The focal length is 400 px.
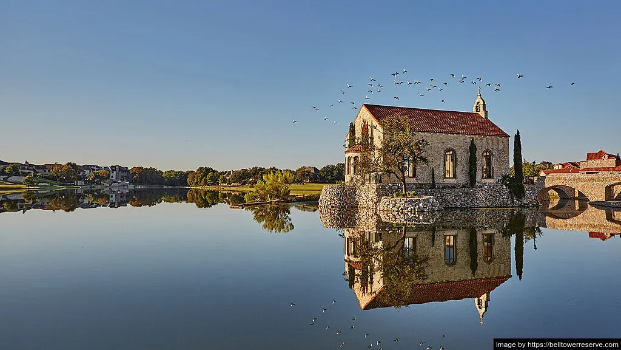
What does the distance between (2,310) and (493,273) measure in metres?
14.3

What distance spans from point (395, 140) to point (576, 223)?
15.2m

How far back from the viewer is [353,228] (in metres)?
24.8

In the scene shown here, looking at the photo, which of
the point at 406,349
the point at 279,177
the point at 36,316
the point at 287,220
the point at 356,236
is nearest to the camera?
the point at 406,349

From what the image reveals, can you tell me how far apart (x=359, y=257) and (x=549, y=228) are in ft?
56.6

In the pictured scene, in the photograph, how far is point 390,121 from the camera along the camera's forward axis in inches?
1474

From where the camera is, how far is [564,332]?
8.46m

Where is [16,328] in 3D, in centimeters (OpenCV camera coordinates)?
(-619, 322, 846)

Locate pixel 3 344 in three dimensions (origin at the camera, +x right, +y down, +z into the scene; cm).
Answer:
(-584, 321, 765)

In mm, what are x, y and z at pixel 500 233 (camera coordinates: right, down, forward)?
(10541, 3255, 22375)

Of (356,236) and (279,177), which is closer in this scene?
(356,236)

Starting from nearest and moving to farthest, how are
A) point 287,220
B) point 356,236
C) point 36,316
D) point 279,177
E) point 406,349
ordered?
point 406,349, point 36,316, point 356,236, point 287,220, point 279,177

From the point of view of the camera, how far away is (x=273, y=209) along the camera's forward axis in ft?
136

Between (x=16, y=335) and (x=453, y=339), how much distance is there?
8.80 metres

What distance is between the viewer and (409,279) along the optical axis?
12609 millimetres

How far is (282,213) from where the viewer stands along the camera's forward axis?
37188 millimetres

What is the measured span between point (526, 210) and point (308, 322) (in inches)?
1417

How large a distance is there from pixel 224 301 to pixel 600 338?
27.6ft

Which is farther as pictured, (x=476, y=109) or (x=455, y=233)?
(x=476, y=109)

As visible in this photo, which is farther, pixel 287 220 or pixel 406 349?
pixel 287 220

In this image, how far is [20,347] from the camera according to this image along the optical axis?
7.51 m

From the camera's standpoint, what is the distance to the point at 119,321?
8930 mm

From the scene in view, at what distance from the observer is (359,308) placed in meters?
10.0
